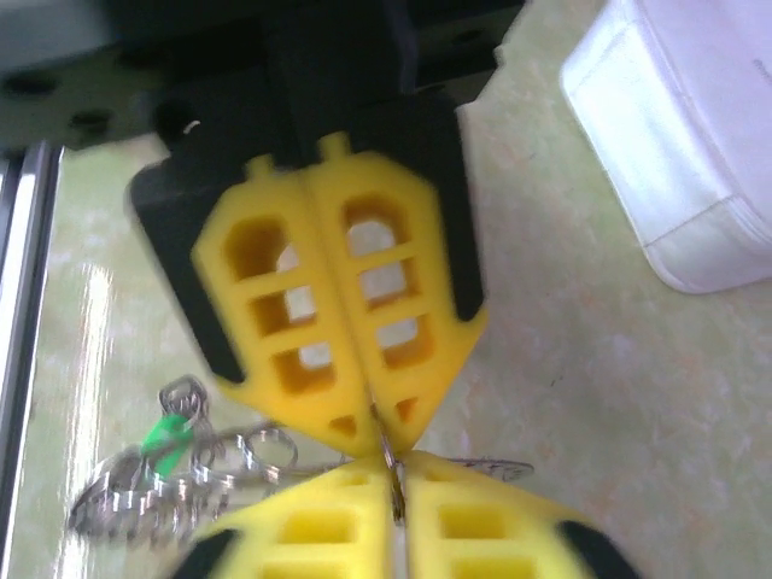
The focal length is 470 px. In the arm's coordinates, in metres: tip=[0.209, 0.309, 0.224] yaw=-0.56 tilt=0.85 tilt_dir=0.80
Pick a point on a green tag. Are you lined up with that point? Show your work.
Green tag: pixel (170, 428)
Going straight down, the gripper lands at: (318, 481)
Offset right in the picture: about -0.087 m
Offset up in the picture: about 0.029 m
Picture right, in the arm's axes = (cos(yaw), sin(yaw)) = (cos(-0.56), sin(-0.56)) = (0.847, -0.531)
Picture up, in the arm's axes = (-sin(yaw), cos(yaw)) = (0.531, 0.847)
Move = offset right * picture right + offset up * picture up = -0.087 * (0.847, -0.531) + 0.029 * (0.531, 0.847) = (-0.058, 0.071) m
New position = tip + move = (0.209, 0.309) + (-0.058, 0.071) = (0.151, 0.380) m
Length of the move = sqrt((-0.058)^2 + 0.071^2) = 0.092 m
Lined up (within 0.02 m)? 0.092 >= 0.02, so no
